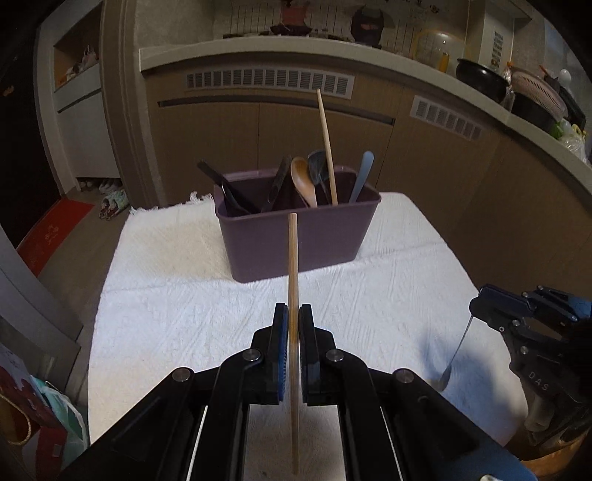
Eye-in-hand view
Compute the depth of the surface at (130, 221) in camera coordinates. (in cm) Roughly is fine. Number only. 34
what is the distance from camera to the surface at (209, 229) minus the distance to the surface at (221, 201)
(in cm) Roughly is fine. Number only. 12
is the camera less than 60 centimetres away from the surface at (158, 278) yes
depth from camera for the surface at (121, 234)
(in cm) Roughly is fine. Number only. 32
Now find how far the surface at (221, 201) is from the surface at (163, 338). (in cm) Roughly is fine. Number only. 17
